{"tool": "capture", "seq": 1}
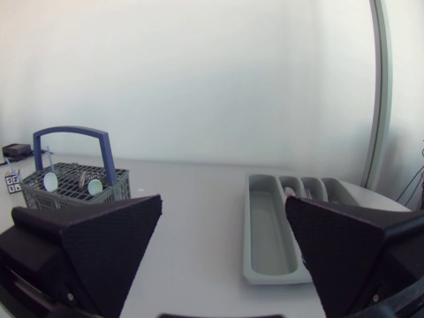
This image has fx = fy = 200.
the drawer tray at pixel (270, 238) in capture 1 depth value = 36.4 cm
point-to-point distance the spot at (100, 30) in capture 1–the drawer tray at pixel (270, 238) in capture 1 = 103.9 cm
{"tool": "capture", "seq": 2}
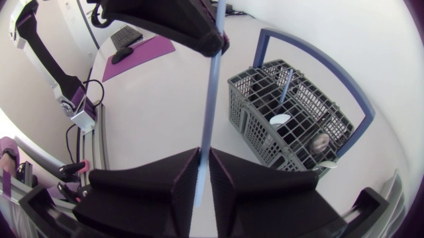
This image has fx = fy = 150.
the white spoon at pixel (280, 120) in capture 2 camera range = 18.1 cm
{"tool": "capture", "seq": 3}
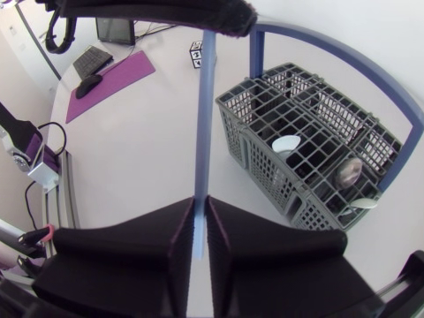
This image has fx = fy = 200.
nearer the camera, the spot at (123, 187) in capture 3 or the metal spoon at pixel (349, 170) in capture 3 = the metal spoon at pixel (349, 170) in capture 3
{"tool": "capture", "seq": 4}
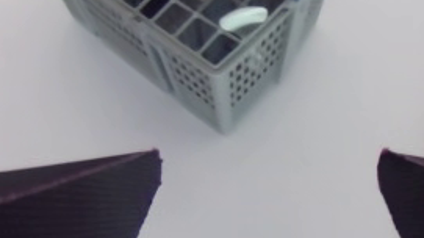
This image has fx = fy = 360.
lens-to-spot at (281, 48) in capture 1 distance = 67.9 cm
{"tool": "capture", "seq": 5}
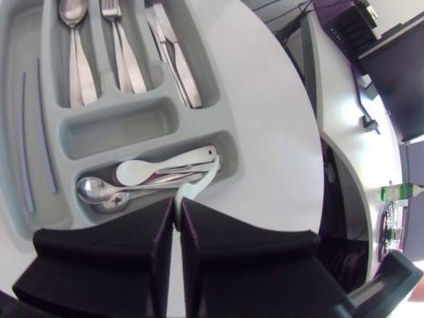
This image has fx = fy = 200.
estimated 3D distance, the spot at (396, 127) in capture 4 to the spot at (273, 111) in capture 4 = 10.8 cm
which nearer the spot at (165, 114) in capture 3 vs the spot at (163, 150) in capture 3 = the spot at (163, 150) in capture 3
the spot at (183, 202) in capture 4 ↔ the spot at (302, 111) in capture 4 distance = 12.1 cm
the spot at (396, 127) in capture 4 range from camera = 27.5 cm
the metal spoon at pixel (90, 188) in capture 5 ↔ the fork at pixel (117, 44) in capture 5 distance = 18.5 cm
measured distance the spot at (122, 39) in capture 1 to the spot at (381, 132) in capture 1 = 108.9 cm
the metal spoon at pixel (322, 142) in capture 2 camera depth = 14.4 cm
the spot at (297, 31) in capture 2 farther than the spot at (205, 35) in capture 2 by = 50.8 cm
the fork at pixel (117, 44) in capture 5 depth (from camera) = 21.0 cm
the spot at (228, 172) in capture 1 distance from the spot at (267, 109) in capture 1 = 29.2 cm
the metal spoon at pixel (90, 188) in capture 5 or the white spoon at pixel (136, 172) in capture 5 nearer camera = the metal spoon
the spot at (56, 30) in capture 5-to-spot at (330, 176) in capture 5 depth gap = 140.4 cm
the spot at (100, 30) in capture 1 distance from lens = 69.1 cm
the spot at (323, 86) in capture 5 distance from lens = 47.6 cm
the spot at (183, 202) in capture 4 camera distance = 27.2 cm
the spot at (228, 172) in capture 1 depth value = 73.4 cm
